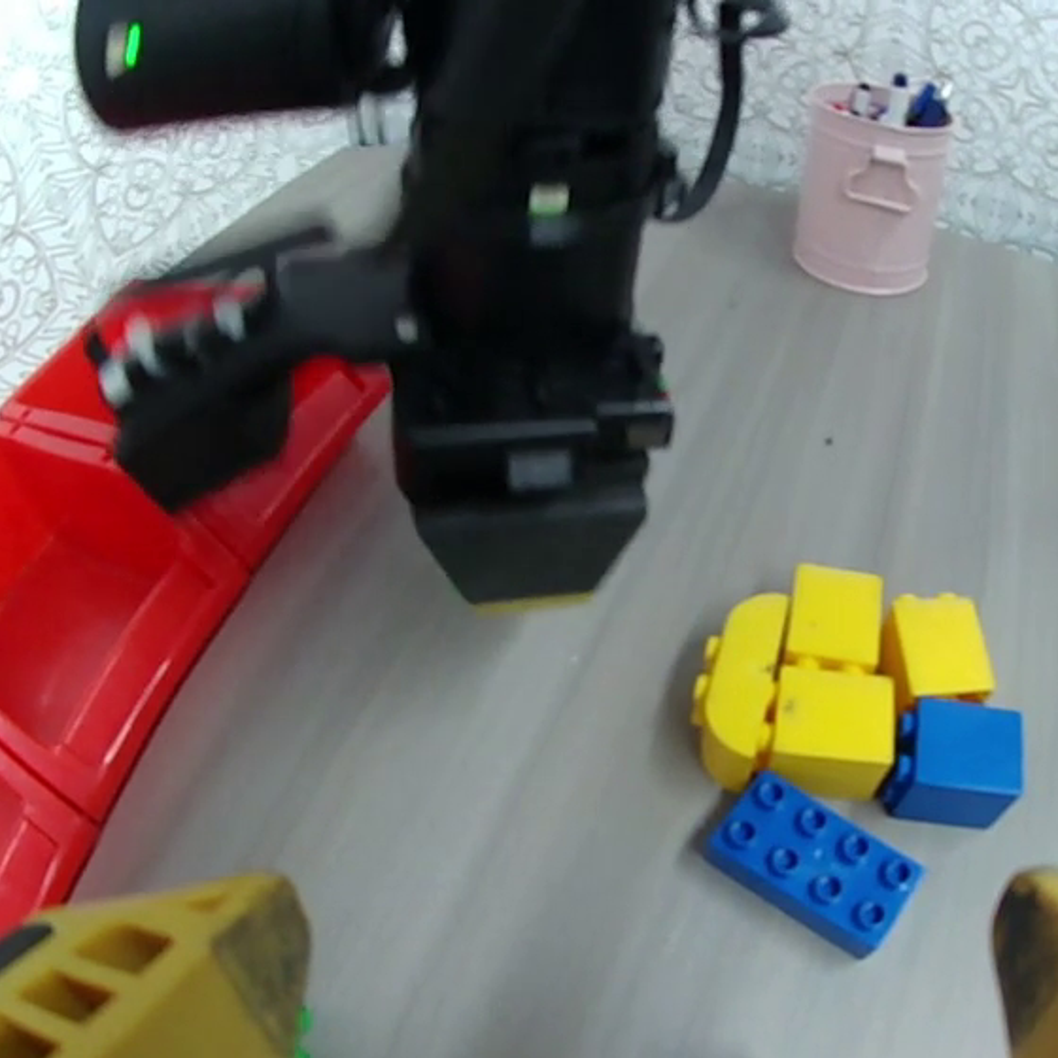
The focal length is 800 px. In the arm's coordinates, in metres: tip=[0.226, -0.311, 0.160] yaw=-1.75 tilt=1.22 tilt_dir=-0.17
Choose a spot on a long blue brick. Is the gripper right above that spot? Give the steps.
Long blue brick: at (815, 862)
Going straight down, the gripper lands at: (647, 1054)
Offset right in the image: about 0.052 m
Offset up in the image: about 0.056 m
Image right, in the arm's axes = (cos(yaw), sin(yaw)) = (cos(-1.75), sin(-1.75)) = (-0.178, -0.984)
Image up, in the arm's axes = (-sin(yaw), cos(yaw)) = (0.984, -0.178)
Move = offset right * image right + offset up * image up = 0.052 * (-0.178, -0.984) + 0.056 * (0.984, -0.178) = (0.046, -0.061) m
Goal = tip + move = (0.226, -0.311) + (0.046, -0.061) = (0.272, -0.372) m
Length of the move = sqrt(0.046^2 + (-0.061)^2) = 0.076 m
Lined up (within 0.02 m)? 0.076 >= 0.02, so no
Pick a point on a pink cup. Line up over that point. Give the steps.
Pink cup: at (871, 191)
Going straight down, the gripper lands at: (647, 1054)
Offset right in the image: about 0.136 m
Offset up in the image: about 0.403 m
Image right, in the arm's axes = (cos(yaw), sin(yaw)) = (cos(-1.75), sin(-1.75)) = (-0.178, -0.984)
Image up, in the arm's axes = (-sin(yaw), cos(yaw)) = (0.984, -0.178)
Move = offset right * image right + offset up * image up = 0.136 * (-0.178, -0.984) + 0.403 * (0.984, -0.178) = (0.372, -0.206) m
Goal = tip + move = (0.226, -0.311) + (0.372, -0.206) = (0.598, -0.517) m
Length of the move = sqrt(0.372^2 + (-0.206)^2) = 0.425 m
Lined up to begin with (within 0.02 m)? 0.425 >= 0.02, so no
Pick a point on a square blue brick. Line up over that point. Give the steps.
Square blue brick: at (956, 760)
Going straight down, the gripper lands at: (647, 1054)
Offset right in the image: about 0.099 m
Offset up in the image: about 0.081 m
Image right, in the arm's axes = (cos(yaw), sin(yaw)) = (cos(-1.75), sin(-1.75)) = (-0.178, -0.984)
Image up, in the arm's axes = (-sin(yaw), cos(yaw)) = (0.984, -0.178)
Move = offset right * image right + offset up * image up = 0.099 * (-0.178, -0.984) + 0.081 * (0.984, -0.178) = (0.062, -0.112) m
Goal = tip + move = (0.226, -0.311) + (0.062, -0.112) = (0.288, -0.423) m
Length of the move = sqrt(0.062^2 + (-0.112)^2) = 0.128 m
Lined up to begin with (within 0.02 m)? 0.128 >= 0.02, so no
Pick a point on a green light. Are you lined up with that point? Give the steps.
Green light: at (131, 42)
Going straight down, the gripper lands at: (647, 1054)
Offset right in the image: about -0.096 m
Offset up in the image: about 0.113 m
Image right, in the arm's axes = (cos(yaw), sin(yaw)) = (cos(-1.75), sin(-1.75)) = (-0.178, -0.984)
Image up, in the arm's axes = (-sin(yaw), cos(yaw)) = (0.984, -0.178)
Move = offset right * image right + offset up * image up = -0.096 * (-0.178, -0.984) + 0.113 * (0.984, -0.178) = (0.128, 0.074) m
Goal = tip + move = (0.226, -0.311) + (0.128, 0.074) = (0.354, -0.237) m
Length of the move = sqrt(0.128^2 + 0.074^2) = 0.148 m
Lined up (within 0.02 m)? 0.148 >= 0.02, so no
